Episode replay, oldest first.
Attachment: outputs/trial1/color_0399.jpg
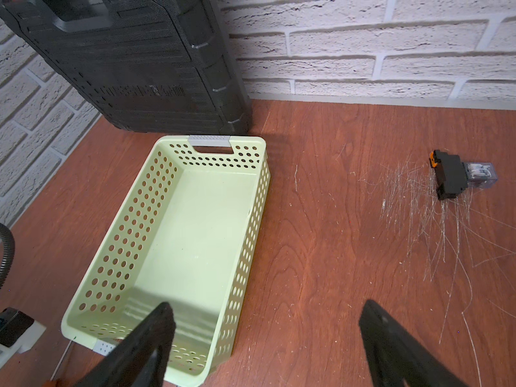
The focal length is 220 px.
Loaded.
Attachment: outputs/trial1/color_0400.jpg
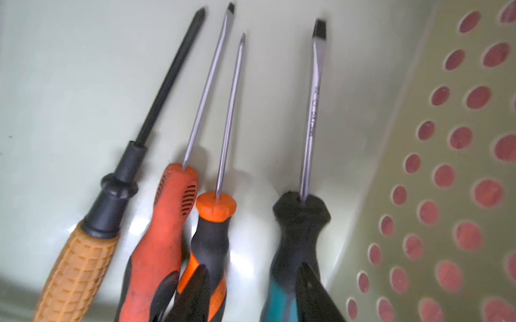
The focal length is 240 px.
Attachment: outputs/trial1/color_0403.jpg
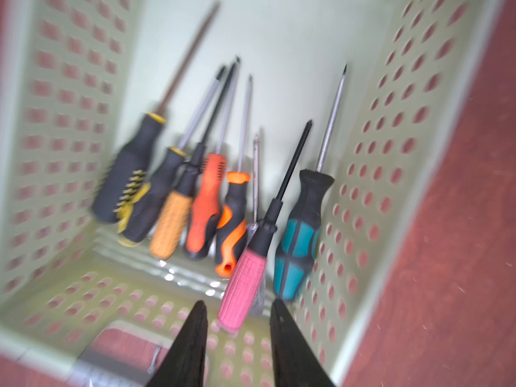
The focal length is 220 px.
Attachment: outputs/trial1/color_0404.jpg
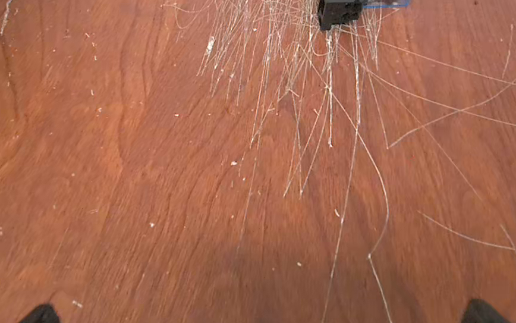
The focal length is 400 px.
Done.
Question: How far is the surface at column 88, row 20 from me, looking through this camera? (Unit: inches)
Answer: 10 inches

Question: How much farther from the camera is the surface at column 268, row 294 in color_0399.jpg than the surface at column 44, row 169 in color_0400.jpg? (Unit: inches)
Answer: 8 inches

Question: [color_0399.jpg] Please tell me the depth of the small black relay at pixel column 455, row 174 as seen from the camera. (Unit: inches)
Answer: 12 inches

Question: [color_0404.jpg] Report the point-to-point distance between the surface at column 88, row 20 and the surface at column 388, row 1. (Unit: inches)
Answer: 8 inches

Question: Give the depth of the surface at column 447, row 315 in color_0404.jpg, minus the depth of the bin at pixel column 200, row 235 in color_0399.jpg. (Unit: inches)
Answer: -8 inches

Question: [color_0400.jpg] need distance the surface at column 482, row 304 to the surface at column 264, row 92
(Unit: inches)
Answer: 4 inches

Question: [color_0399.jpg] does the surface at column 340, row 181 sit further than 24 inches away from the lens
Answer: no

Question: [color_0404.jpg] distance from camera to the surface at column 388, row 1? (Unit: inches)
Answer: 11 inches

